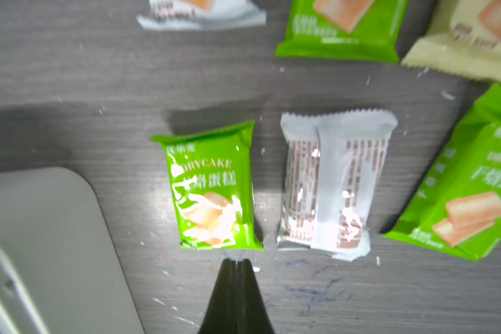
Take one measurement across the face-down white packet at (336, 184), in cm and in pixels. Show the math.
Physical span ≈ 7.9 cm
Edge pixels: (334, 258), (339, 112)
Apparent span = √((339 − 334)² + (258 − 112)²) = 146 px
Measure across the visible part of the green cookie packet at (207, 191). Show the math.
Physical span ≈ 6.5 cm
Edge pixels: (203, 133), (212, 249)
Apparent span = √((212 − 203)² + (249 − 133)²) = 116 px
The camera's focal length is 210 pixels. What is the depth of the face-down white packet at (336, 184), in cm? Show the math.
Distance = focal length × physical span / apparent span = 210 × 7.9 / 146 = 11.4 cm
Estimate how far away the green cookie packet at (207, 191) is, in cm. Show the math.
Distance = focal length × physical span / apparent span = 210 × 6.5 / 116 = 11.8 cm
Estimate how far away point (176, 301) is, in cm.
15.7
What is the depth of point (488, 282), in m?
0.133
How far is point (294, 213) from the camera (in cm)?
11.2
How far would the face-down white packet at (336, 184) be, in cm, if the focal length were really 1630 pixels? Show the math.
Distance = focal length × physical span / apparent span = 1630 × 7.9 / 146 = 88.2 cm
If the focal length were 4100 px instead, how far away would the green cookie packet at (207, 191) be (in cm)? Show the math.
Distance = focal length × physical span / apparent span = 4100 × 6.5 / 116 = 229.7 cm
